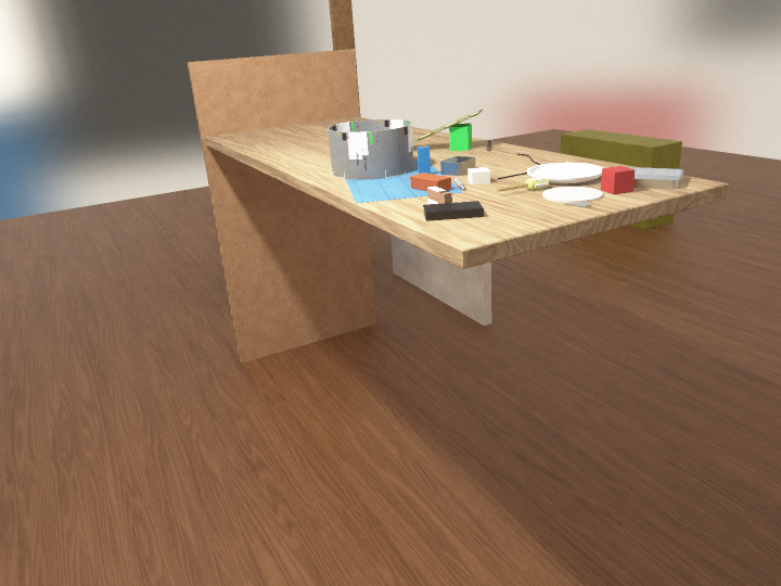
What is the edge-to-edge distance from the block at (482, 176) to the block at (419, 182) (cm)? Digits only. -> 5.5
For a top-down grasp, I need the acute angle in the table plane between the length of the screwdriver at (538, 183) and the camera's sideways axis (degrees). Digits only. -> 23
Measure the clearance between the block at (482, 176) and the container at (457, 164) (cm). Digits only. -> 5.1
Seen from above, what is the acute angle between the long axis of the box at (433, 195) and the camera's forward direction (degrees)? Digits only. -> 24
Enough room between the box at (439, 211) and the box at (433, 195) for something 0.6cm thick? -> yes
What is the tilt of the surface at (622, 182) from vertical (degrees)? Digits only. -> 0
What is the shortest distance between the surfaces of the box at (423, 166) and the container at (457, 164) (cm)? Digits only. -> 2.3
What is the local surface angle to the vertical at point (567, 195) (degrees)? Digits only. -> 89
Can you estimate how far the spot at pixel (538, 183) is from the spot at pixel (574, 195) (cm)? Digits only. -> 8.4
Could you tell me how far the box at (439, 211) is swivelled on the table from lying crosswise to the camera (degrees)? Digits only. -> 2
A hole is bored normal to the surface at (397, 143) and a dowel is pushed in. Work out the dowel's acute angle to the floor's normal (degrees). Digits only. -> 89
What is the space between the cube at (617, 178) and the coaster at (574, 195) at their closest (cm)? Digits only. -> 1.2
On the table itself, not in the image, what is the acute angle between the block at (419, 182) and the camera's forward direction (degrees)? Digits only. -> 40
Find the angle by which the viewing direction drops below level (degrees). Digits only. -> 23
